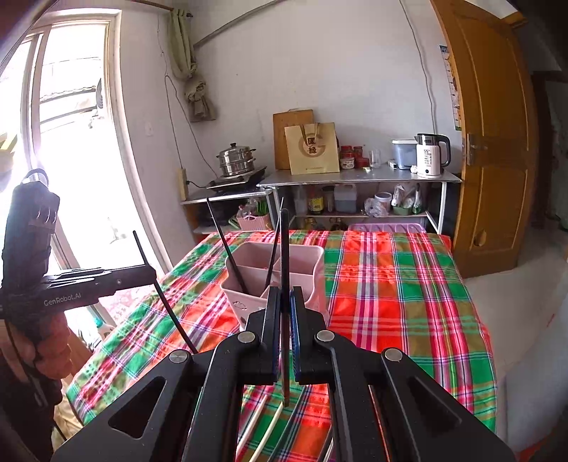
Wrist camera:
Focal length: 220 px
sensor-to-spot at pixel (317,300) distance: 0.30 metres
the spot at pixel (363,171) z-depth: 1.25 metres
which farther the spot at pixel (300,218) vs the spot at pixel (333,98): The spot at pixel (300,218)
depth to the spot at pixel (147,320): 0.42 metres
the spot at pixel (387,212) depth: 1.37 metres
the spot at pixel (333,98) / the spot at pixel (363,171) distance: 0.59 metres
